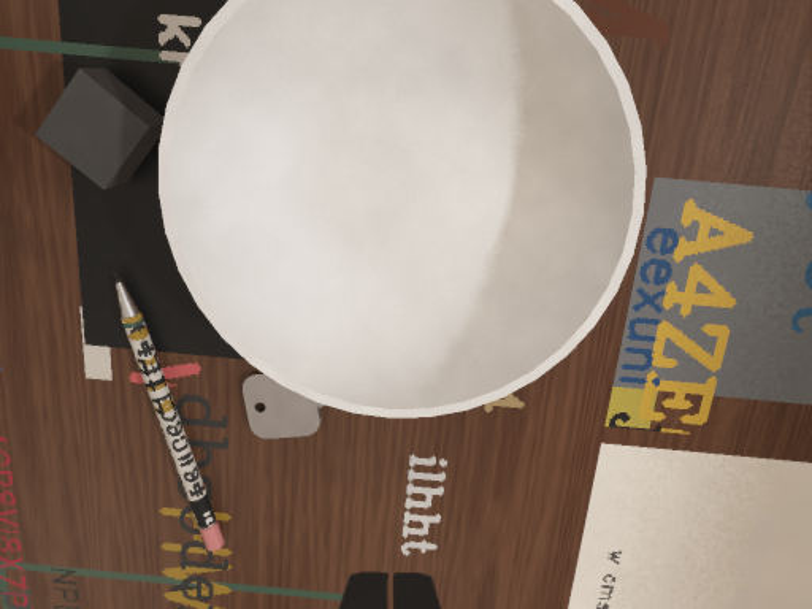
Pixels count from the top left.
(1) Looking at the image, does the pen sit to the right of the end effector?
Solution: No.
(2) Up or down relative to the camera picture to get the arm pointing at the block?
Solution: Up.
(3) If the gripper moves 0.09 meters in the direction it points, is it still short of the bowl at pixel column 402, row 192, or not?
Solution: Yes.
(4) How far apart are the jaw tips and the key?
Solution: ~0.148 meters.
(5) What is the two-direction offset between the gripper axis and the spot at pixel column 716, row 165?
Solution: Right by 0.101 meters, up by 0.042 meters.
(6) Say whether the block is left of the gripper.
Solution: Yes.
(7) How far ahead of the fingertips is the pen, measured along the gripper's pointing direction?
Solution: ~0.133 meters.
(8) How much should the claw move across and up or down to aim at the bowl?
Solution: Right by 0.002 meters, up by 0.034 meters.
